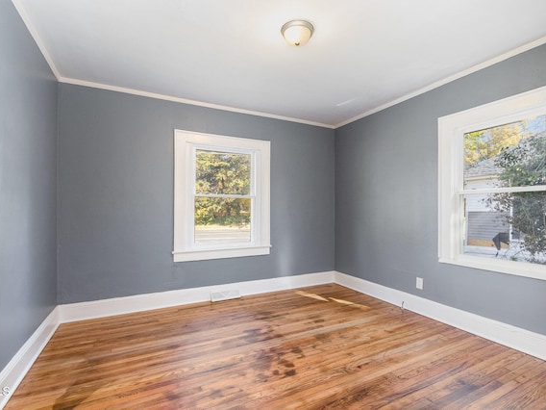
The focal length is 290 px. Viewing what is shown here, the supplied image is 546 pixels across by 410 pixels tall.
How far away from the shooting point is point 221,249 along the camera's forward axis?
13.3 ft

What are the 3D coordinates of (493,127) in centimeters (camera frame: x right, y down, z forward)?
(217, -76, 278)

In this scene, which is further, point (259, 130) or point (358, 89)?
point (259, 130)

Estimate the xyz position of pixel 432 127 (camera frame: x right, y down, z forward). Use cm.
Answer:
(184, -89, 330)

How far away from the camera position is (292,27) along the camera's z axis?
224 centimetres

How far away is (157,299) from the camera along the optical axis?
12.0 ft

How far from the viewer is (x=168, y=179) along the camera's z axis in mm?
3782

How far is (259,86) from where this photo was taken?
3411 mm

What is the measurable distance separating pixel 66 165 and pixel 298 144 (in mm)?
3040

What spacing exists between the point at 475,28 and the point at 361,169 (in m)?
2.29

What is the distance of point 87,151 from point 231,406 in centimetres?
306

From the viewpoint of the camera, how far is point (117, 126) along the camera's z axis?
3549 mm

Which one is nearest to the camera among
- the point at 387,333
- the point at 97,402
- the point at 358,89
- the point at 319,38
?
the point at 97,402

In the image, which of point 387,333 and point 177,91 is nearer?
point 387,333

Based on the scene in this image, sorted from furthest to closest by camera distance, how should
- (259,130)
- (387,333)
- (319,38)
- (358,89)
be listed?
1. (259,130)
2. (358,89)
3. (387,333)
4. (319,38)

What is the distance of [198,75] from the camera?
3.15 m

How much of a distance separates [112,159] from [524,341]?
454 centimetres

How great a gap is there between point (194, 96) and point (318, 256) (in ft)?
9.85

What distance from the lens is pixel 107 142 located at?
3.50 metres

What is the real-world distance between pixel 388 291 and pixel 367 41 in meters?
2.95

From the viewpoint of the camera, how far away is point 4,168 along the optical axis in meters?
1.95

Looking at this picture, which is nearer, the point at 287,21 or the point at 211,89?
the point at 287,21

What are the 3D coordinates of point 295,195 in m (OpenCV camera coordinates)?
(0.36, -0.14, 4.62)
